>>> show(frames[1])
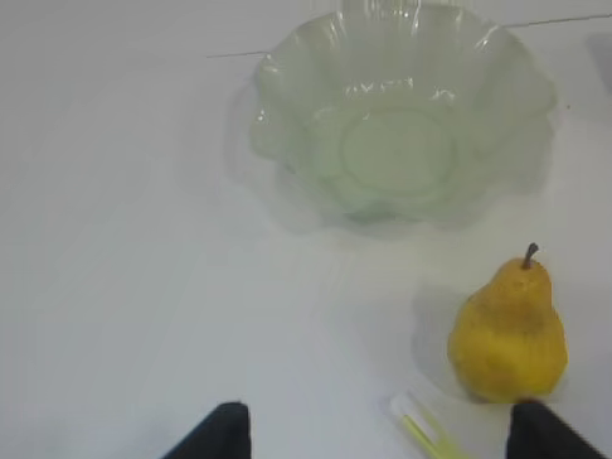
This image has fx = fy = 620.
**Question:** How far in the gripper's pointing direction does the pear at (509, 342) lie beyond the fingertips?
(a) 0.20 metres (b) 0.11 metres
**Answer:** (a)

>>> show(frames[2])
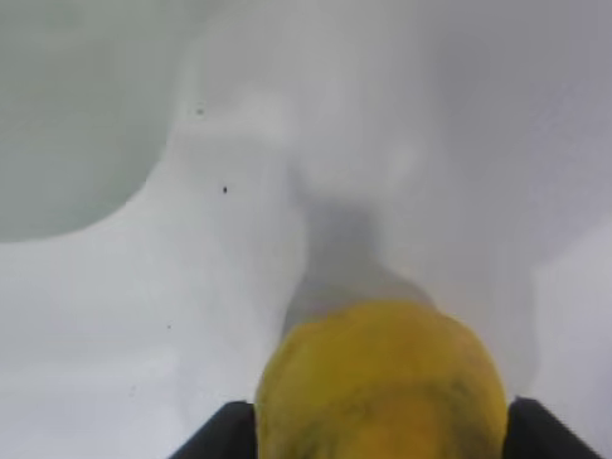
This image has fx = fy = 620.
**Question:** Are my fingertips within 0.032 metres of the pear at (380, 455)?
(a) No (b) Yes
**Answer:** (b)

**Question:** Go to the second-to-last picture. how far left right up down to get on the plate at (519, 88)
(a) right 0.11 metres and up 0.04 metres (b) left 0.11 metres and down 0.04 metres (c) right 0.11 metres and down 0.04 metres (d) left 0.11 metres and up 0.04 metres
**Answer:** (a)

